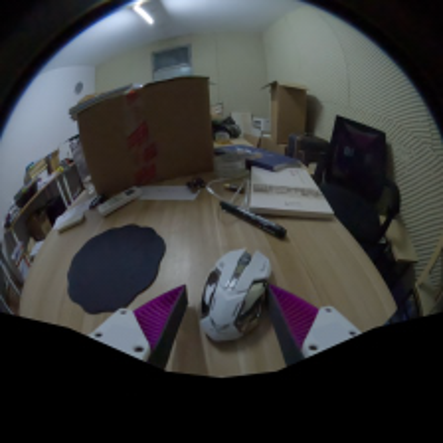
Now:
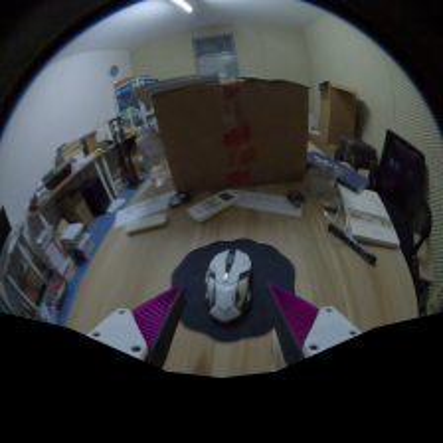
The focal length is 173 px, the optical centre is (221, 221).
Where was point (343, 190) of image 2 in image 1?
[255, 171]
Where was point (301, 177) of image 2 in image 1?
[210, 166]
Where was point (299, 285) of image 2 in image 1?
[166, 263]
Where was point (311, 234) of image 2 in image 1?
[199, 214]
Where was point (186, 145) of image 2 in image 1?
[100, 151]
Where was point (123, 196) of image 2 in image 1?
hidden
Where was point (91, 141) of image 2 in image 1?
[54, 160]
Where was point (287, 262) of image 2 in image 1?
[161, 240]
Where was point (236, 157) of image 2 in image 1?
[140, 155]
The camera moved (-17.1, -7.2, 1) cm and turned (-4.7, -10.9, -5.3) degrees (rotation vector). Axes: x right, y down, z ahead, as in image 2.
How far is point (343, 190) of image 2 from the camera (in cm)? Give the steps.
Same point in image 1: (255, 171)
Lens distortion: too large to triangulate
Depth by eye ≈ 42.1 cm
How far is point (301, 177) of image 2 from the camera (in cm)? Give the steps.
Same point in image 1: (210, 166)
Lens distortion: too large to triangulate
Depth by eye ≈ 49.5 cm
